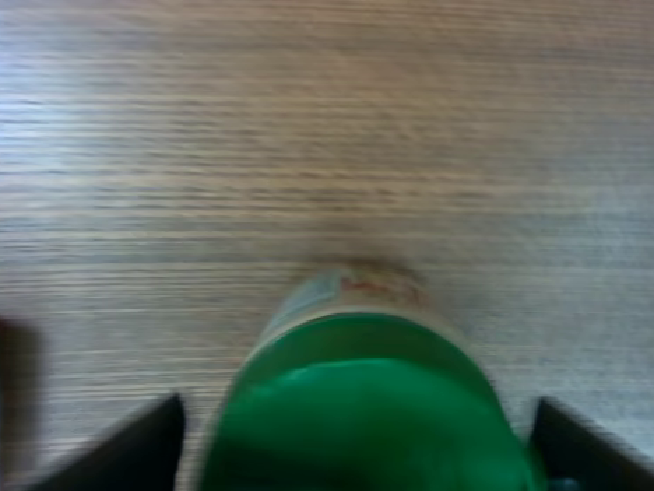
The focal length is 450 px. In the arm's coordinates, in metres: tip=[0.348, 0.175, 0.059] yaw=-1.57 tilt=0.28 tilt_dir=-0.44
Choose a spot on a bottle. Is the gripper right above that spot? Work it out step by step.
Bottle: at (364, 420)
Spot straight below the gripper: (356, 417)
Gap right in the picture ≈ 0.000 m
Gap up in the picture ≈ 0.008 m
Picture right, in the arm's axes = (cos(yaw), sin(yaw)) = (cos(-1.57), sin(-1.57)) = (0.001, -1.000)
Picture up, in the arm's axes = (-sin(yaw), cos(yaw)) = (1.000, 0.001)
Move = gap right × picture right + gap up × picture up = 0.000 × (0.001, -1.000) + 0.008 × (1.000, 0.001) = (0.008, 0.000) m
New position = tip + move = (0.348, 0.175) + (0.008, 0.000) = (0.356, 0.175) m
Length of the move = √(0.008² + 0.000²) = 0.008 m
Lined up (within 0.02 m)? 0.008 < 0.02, so yes
